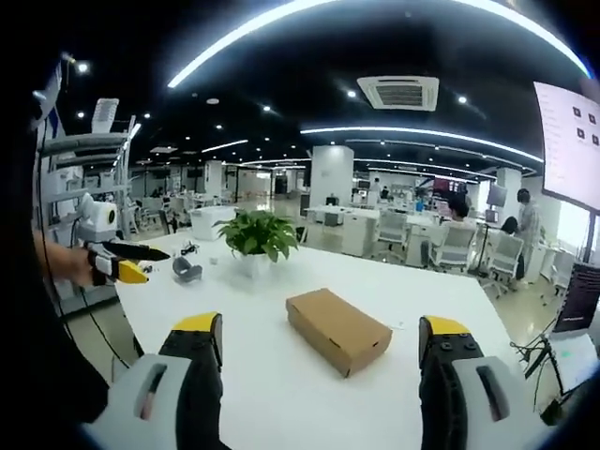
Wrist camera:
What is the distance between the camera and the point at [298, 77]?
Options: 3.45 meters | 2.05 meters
2.05 meters
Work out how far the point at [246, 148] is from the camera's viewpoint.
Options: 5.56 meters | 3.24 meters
5.56 meters
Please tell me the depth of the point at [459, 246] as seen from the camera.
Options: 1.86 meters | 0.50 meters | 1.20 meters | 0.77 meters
1.86 meters
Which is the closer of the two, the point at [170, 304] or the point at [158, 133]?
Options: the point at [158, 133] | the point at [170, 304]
the point at [170, 304]
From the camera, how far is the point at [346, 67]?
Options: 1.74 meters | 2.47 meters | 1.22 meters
1.74 meters
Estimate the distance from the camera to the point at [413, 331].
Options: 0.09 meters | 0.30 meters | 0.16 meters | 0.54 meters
0.54 meters
